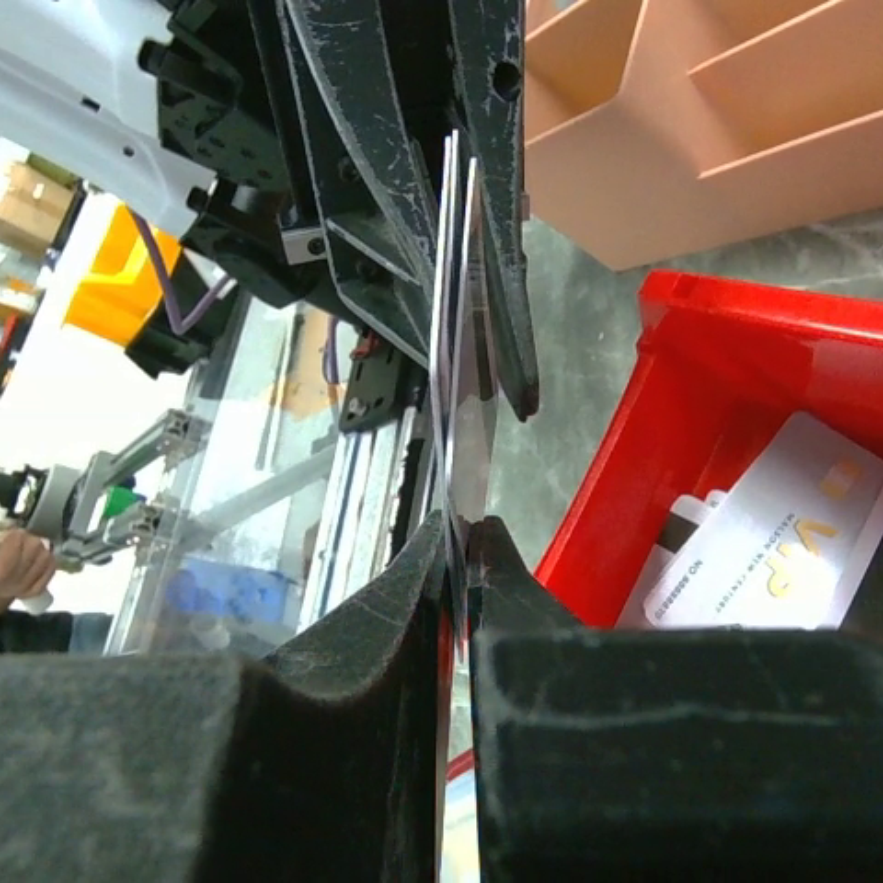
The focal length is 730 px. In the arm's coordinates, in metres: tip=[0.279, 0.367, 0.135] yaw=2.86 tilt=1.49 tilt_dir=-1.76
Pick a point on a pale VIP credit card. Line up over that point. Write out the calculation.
Pale VIP credit card: pixel (762, 565)
Where the gripper would land: (768, 632)
Error right in the picture ≈ 0.003 m
Error up in the picture ≈ 0.019 m
Picture right, in the arm's axes = (cos(yaw), sin(yaw)) = (cos(2.86), sin(2.86)) = (-0.961, 0.278)
Picture up, in the arm's axes = (-sin(yaw), cos(yaw)) = (-0.278, -0.961)
Move = error right * picture right + error up * picture up = 0.003 * (-0.961, 0.278) + 0.019 * (-0.278, -0.961) = (-0.008, -0.017) m
New position = tip + move = (0.279, 0.367) + (-0.008, -0.017) = (0.271, 0.350) m
Distance to move = sqrt((-0.008)^2 + (-0.017)^2) = 0.019 m
Already lined up (within 0.02 m)? 0.019 < 0.02, so yes
